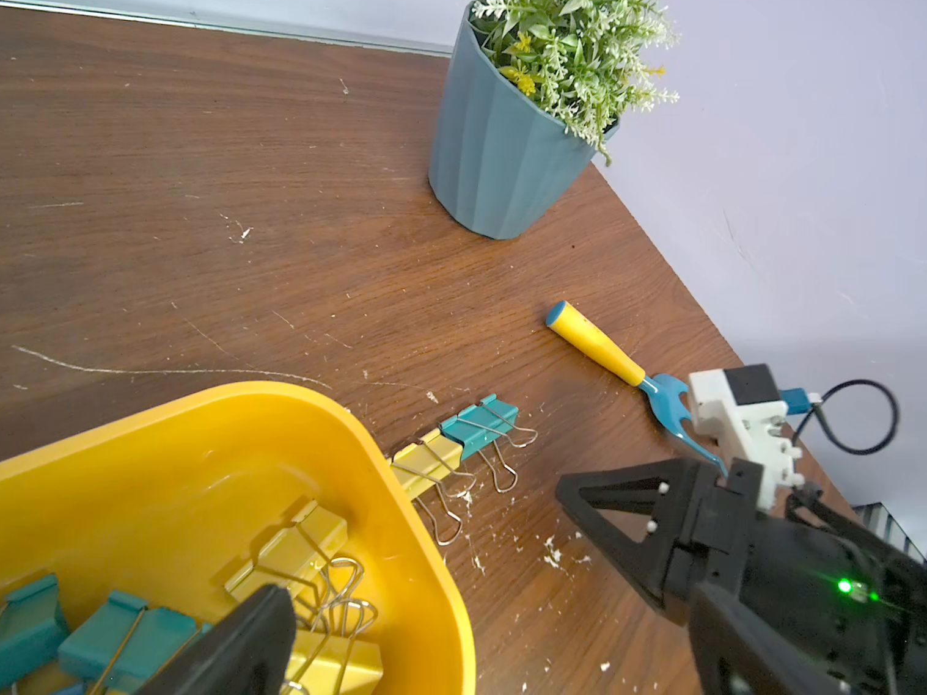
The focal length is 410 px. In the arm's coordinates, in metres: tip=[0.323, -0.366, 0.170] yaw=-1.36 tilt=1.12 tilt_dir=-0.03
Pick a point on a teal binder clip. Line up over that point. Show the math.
Teal binder clip: at (2, 640)
Spot straight below the gripper: (356, 627)
Error right in the picture ≈ -0.127 m
Error up in the picture ≈ -0.007 m
Picture right, in the arm's axes = (cos(yaw), sin(yaw)) = (cos(-1.36), sin(-1.36)) = (0.209, -0.978)
Picture up, in the arm's axes = (-sin(yaw), cos(yaw)) = (0.978, 0.209)
Move = error right · picture right + error up · picture up = -0.127 · (0.209, -0.978) + (-0.007) · (0.978, 0.209) = (-0.033, 0.123) m
Target = tip + move = (0.323, -0.366) + (-0.033, 0.123) = (0.290, -0.243) m
Length of the move = √((-0.033)² + 0.123²) = 0.127 m
Lined up before moving (within 0.02 m)? 0.127 ≥ 0.02, so no
